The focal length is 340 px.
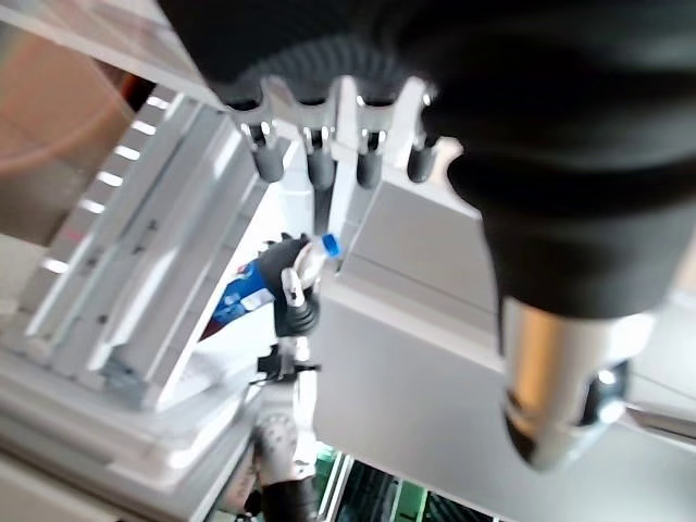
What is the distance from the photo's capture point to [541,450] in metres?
0.100

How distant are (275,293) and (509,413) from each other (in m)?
0.333

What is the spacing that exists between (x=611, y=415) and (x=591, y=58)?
0.080 metres

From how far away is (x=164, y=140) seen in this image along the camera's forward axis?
0.401m

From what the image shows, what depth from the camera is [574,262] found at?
0.205 feet

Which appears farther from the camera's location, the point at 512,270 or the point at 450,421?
the point at 450,421

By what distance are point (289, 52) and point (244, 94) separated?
0.100ft

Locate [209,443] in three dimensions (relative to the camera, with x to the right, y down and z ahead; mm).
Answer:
(-135, 150, 317)

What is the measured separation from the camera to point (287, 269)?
391 millimetres

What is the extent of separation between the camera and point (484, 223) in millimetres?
72

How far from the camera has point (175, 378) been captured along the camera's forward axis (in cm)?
32.1

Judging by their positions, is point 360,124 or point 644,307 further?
point 360,124

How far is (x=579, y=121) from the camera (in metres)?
0.049

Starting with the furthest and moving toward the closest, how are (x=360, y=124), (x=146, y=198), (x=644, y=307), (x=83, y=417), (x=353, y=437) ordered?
(x=353, y=437), (x=146, y=198), (x=83, y=417), (x=360, y=124), (x=644, y=307)

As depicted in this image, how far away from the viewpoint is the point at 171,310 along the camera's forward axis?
33.6cm

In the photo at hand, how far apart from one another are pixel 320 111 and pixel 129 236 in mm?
327

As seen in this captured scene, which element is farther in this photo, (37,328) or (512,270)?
(37,328)

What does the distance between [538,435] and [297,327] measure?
1.111 ft

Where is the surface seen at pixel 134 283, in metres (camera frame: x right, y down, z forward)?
(-0.221, 0.003, 0.343)

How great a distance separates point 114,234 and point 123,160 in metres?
0.094

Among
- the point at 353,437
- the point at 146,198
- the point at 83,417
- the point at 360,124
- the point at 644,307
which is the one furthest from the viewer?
the point at 353,437

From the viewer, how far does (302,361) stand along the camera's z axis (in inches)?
15.99

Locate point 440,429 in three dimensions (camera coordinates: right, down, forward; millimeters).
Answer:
(202, 351, 811)
